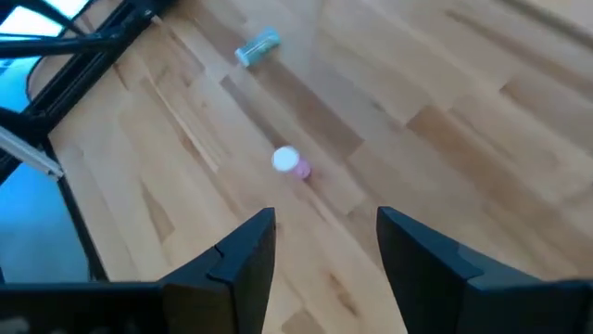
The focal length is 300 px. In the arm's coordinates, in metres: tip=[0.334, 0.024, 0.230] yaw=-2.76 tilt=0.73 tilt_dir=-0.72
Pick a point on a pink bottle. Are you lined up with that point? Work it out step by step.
Pink bottle: at (289, 162)
Going straight down, the gripper lands at: (395, 240)
Offset right in the image: about -0.096 m
Offset up in the image: about 0.078 m
Image right, in the arm's axes = (cos(yaw), sin(yaw)) = (cos(-2.76), sin(-2.76)) = (-0.928, -0.372)
Image up, in the arm's axes = (-sin(yaw), cos(yaw)) = (0.372, -0.928)
Move = offset right * image right + offset up * image up = -0.096 * (-0.928, -0.372) + 0.078 * (0.372, -0.928) = (0.118, -0.037) m
Goal = tip + move = (0.334, 0.024) + (0.118, -0.037) = (0.452, -0.013) m
Distance to move = sqrt(0.118^2 + (-0.037)^2) = 0.124 m
Lined up (within 0.02 m)? 0.124 >= 0.02, so no
